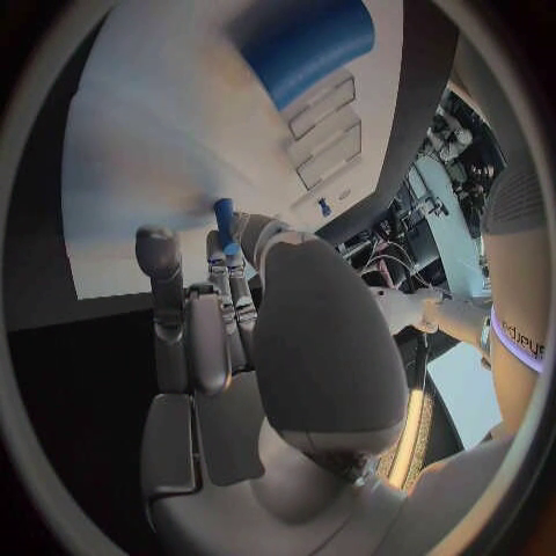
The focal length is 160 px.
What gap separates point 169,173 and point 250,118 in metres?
0.063

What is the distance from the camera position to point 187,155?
0.083 meters

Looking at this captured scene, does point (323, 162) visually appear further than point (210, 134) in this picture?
Yes

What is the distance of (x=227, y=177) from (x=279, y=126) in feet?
0.175

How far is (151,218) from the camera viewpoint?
0.338 feet

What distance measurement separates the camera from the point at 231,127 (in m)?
0.083

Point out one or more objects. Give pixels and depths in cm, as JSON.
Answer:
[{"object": "small blue peg", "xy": [225, 224], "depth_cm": 12.0}]

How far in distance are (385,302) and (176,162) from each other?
0.465 m

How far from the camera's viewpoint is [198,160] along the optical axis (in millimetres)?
91

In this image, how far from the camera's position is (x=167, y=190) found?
0.094m

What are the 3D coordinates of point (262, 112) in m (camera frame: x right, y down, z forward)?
(-0.008, -0.089, 0.083)

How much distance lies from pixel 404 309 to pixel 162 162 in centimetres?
54.6

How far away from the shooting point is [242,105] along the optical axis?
0.073 metres

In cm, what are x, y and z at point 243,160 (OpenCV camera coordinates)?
(-2.4, -7.5, 11.1)

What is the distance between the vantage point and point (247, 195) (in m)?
0.148

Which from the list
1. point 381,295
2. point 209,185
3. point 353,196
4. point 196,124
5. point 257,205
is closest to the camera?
point 196,124

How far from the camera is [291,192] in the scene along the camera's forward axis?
178 mm
